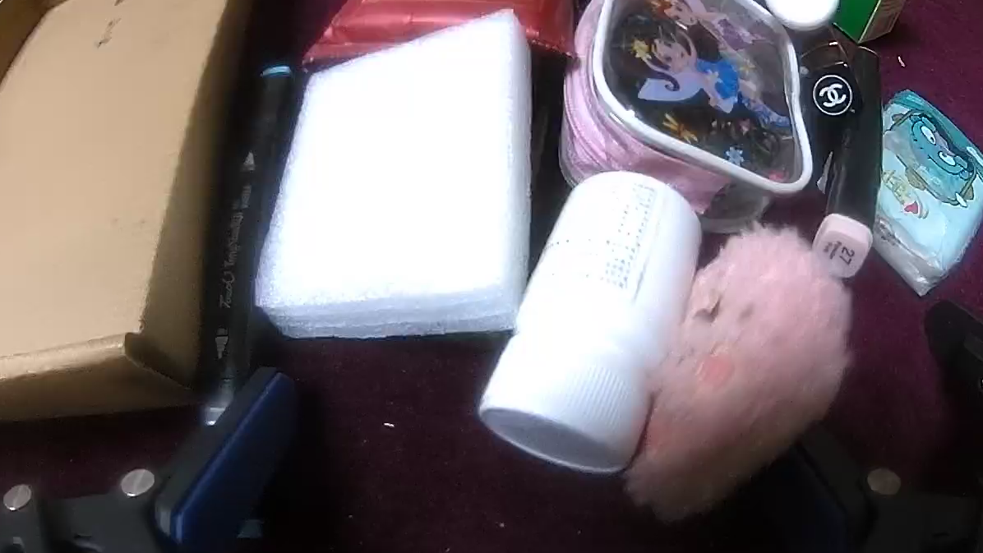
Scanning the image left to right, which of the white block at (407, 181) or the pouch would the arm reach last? the pouch
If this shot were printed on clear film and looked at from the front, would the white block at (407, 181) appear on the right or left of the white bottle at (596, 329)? left
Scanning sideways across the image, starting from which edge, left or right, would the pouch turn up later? left
